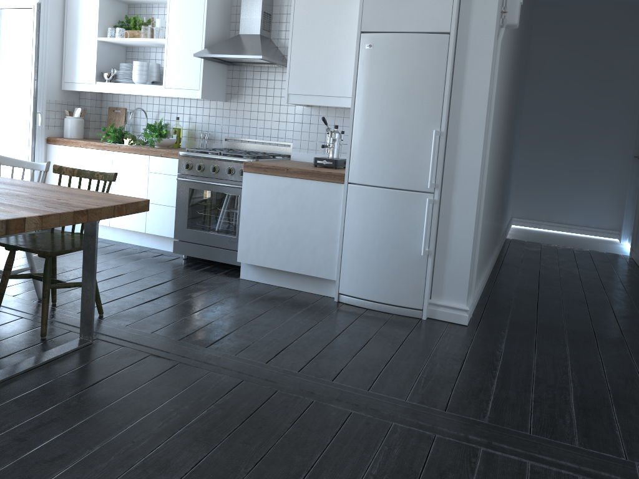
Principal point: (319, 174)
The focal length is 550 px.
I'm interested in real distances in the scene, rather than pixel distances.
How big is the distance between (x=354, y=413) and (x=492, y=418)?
59cm

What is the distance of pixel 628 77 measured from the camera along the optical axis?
728cm

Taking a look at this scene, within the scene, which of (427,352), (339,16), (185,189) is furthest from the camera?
(185,189)

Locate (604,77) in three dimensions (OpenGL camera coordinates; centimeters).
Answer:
(383, 130, -739)

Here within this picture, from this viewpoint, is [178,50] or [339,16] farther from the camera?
[178,50]

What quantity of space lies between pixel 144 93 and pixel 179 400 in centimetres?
321

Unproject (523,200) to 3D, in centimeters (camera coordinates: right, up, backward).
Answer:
(292, -38, -785)

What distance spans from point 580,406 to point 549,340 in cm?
85

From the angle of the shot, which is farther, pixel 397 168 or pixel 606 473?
pixel 397 168

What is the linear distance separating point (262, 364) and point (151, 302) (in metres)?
1.09

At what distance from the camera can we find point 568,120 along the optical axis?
7.58 meters

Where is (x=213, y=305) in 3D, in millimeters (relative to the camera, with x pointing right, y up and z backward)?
(-667, -828, -3464)

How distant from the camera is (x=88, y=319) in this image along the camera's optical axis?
2.75 meters

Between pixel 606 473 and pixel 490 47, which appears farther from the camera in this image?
pixel 490 47

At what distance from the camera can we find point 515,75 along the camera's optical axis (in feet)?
18.1

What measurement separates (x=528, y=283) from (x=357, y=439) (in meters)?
3.04

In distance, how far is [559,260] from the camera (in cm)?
571

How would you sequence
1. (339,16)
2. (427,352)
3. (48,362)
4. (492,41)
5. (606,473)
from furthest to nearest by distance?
1. (339,16)
2. (492,41)
3. (427,352)
4. (48,362)
5. (606,473)

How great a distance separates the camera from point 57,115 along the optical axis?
5.22m

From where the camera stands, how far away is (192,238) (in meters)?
4.39

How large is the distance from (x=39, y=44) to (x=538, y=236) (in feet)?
20.3

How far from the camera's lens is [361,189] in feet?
11.9

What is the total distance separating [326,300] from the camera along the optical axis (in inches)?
147
